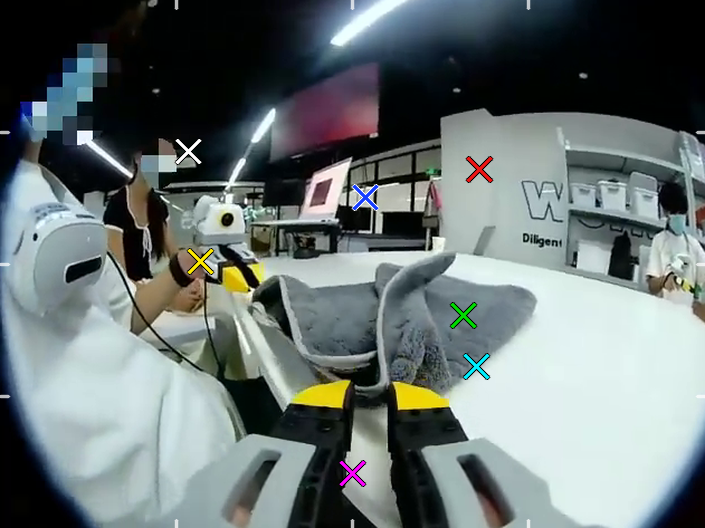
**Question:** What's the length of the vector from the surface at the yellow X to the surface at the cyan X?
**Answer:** I get 15.9 in.

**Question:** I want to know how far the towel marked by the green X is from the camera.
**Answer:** 9.2 in from the camera.

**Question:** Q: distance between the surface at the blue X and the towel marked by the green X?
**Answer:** Around 200.9 in, point to point.

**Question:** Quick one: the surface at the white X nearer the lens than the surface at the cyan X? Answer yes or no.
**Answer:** no

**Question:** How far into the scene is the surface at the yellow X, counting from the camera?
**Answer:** The depth is 13.2 in.

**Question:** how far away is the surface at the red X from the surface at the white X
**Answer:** I'd say 206.0 in.

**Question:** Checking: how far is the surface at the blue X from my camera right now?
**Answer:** Maybe 200.6 in.

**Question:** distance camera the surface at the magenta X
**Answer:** The surface at the magenta X sits about 3.0 in away.

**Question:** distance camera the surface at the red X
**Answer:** Close to 95.1 in.

